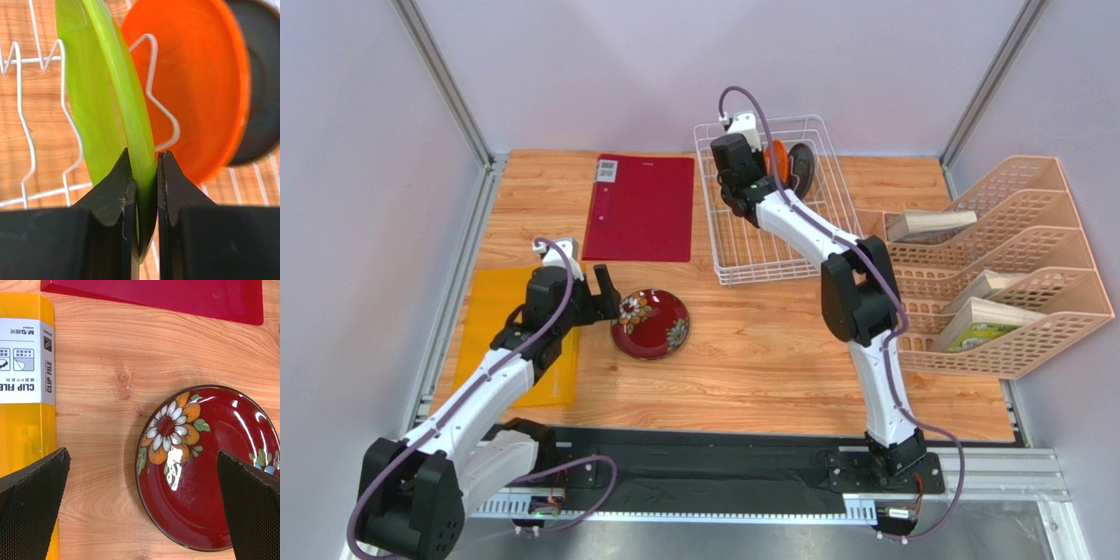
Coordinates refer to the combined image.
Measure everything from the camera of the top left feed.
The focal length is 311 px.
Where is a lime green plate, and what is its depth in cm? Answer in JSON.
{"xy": [99, 79], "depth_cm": 18.0}
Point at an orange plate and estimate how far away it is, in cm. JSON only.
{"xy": [193, 72], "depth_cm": 20.7}
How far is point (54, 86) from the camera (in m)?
0.28
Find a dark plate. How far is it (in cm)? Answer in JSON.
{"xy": [268, 72], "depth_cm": 22.5}
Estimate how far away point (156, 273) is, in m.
0.27
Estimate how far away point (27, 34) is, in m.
0.28
